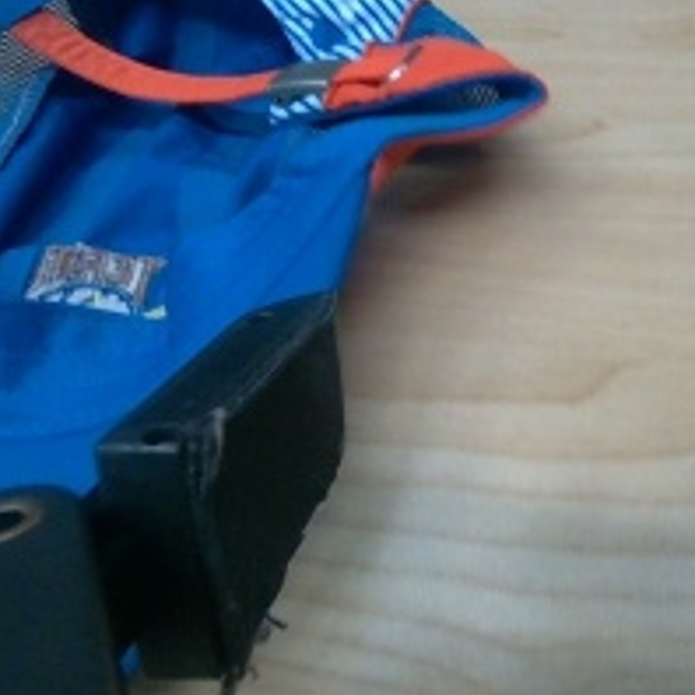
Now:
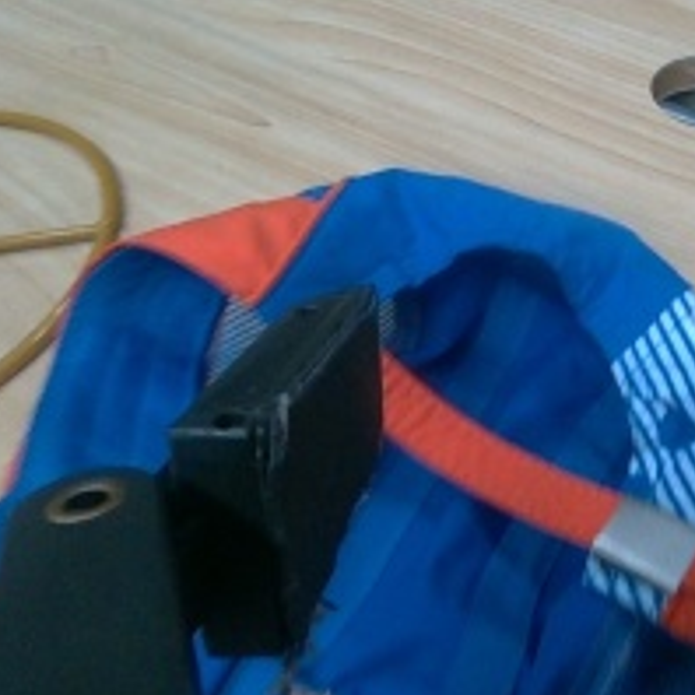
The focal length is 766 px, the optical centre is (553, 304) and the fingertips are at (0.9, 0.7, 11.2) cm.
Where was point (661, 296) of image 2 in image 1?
out of view
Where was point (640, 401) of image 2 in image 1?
[291, 20]
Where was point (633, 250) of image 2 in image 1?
out of view
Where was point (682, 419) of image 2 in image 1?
[325, 23]
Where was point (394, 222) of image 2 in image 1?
out of view
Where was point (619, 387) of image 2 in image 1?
[273, 14]
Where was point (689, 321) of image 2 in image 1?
out of view
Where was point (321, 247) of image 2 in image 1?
out of view
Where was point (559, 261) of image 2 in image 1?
out of view
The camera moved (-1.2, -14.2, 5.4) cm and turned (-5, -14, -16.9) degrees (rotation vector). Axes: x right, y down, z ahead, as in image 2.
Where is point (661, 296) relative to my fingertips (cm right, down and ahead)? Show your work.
In image 1: out of view, so can't triangulate
Depth by eye ≈ 18.6 cm
Right of the camera = (x - centre x) * depth / focal length = (661 - 553) * 18.6 / 766 = 2.6 cm
Down from the camera = (y - centre y) * depth / focal length = (296 - 304) * 18.6 / 766 = -0.2 cm
From the fingertips = (right, down, depth) - fingertips = (2.6, -0.2, 18.6) - (0.9, 0.7, 11.2) = (1.7, -0.9, 7.4) cm
Would closing now pinch that exact spot? no
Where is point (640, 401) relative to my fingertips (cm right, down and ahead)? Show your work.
In image 1: (291, 20)
Lens distortion: small
Without the rotation = (291, 20) rotated by (5, 14, 16.9) degrees = (581, -83)
Disparity in y = -83 - 401 = -484 px
Pixels from centre = -83 - 304 = -387 px
Depth = (focal length * move down - pixels from centre * move ahead) / disparity = (766 * (-14.2) - (-387) * 5.4) / (-484) = (-10877.2 - (-2089.8)) / (-484) = -8787.4 / (-484) = 18.2 cm
Right of the camera = (x - centre x) * depth / focal length = (640 - 553) * 18.2 / 766 = 2.1 cm
Down from the camera = (y - centre y) * depth / focal length = (401 - 304) * 18.2 / 766 = 2.3 cm
From the fingertips = (right, down, depth) - fingertips = (2.1, 2.3, 18.2) - (0.9, 0.7, 11.2) = (1.2, 1.6, 7.0) cm
Would closing now pinch that exact spot? no
